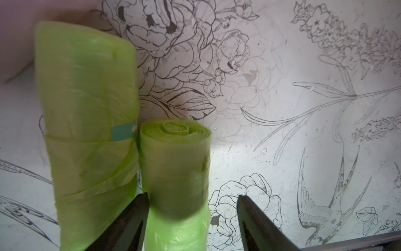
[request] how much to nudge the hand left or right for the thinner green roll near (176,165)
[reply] left by 1.1 centimetres
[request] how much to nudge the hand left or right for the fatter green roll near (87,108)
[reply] left by 5.3 centimetres
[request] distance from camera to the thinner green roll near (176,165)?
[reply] 8.4 centimetres
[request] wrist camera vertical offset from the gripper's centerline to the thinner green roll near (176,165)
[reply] up by 2.9 centimetres
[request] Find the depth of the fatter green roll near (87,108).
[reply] 6.9 centimetres
